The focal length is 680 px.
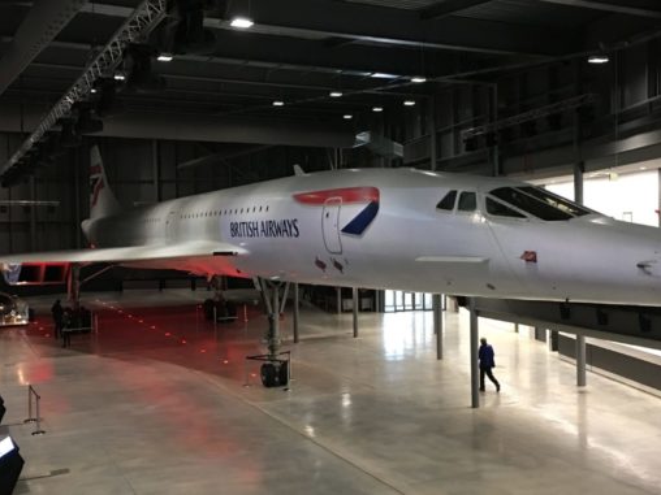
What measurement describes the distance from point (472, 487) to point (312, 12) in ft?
30.0

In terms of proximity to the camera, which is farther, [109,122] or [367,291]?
[367,291]

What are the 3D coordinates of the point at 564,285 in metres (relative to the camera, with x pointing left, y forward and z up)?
(-2.70, 7.79, -0.44)

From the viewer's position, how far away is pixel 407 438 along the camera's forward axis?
1051 cm

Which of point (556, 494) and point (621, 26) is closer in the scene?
point (556, 494)

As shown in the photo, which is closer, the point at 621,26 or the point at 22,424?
the point at 22,424

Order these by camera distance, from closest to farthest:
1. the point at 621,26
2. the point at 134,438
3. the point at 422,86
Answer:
the point at 134,438 → the point at 621,26 → the point at 422,86

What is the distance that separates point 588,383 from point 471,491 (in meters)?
7.17

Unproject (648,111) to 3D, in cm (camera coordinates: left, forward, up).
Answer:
(-673, 1425, 289)

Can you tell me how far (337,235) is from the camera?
11015 millimetres

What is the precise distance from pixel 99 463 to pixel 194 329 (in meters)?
13.2

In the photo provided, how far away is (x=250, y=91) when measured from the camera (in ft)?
71.9

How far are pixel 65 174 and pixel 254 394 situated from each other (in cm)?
2606

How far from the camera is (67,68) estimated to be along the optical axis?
60.1 ft

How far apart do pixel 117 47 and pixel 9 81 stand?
507cm

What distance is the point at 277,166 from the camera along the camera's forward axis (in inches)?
1357

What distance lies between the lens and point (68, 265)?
73.4 ft

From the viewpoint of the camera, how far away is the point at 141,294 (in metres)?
35.5

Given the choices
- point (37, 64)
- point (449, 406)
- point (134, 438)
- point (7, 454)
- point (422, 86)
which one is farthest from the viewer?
point (422, 86)

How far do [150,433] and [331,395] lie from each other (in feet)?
12.7

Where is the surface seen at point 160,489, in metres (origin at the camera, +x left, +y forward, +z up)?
(2.08, 8.32, -2.97)

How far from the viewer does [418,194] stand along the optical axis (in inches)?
385

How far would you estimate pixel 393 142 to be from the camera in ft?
78.8
